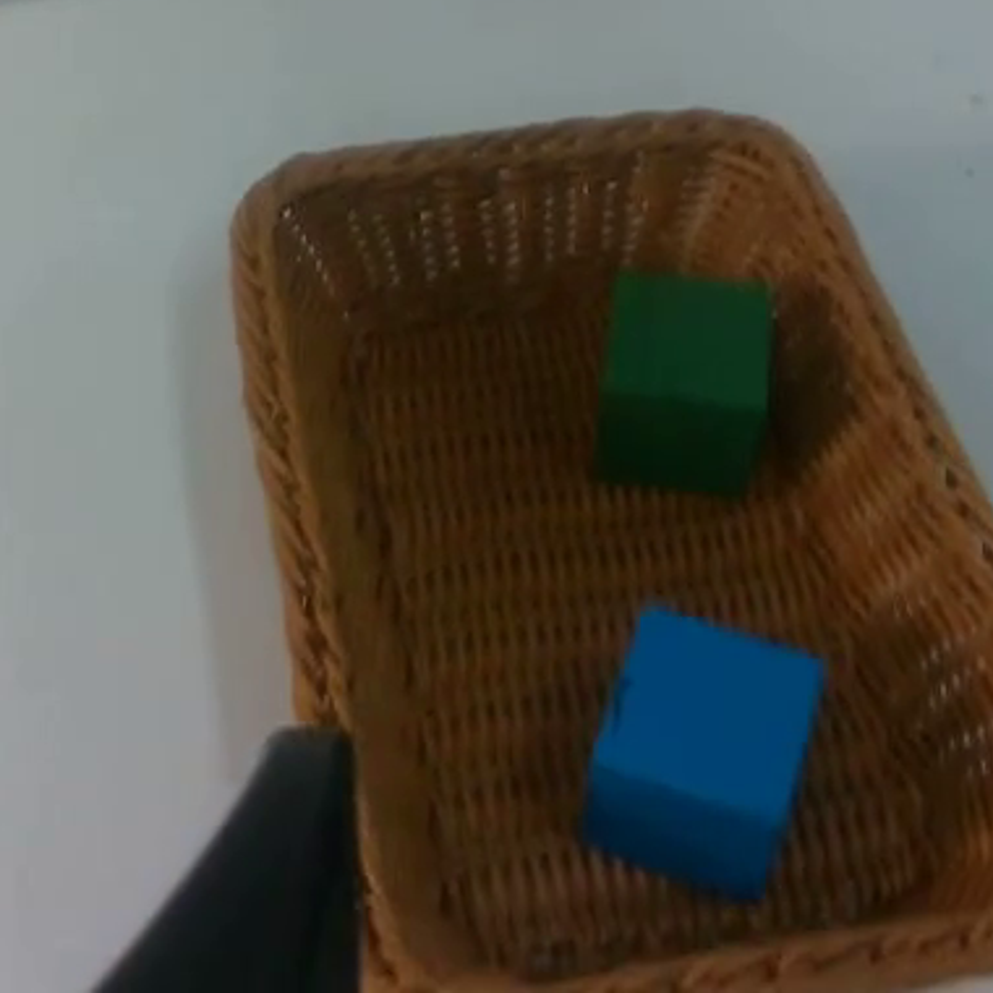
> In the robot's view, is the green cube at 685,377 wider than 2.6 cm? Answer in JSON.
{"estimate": true}
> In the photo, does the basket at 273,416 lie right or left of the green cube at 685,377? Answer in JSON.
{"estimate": "left"}
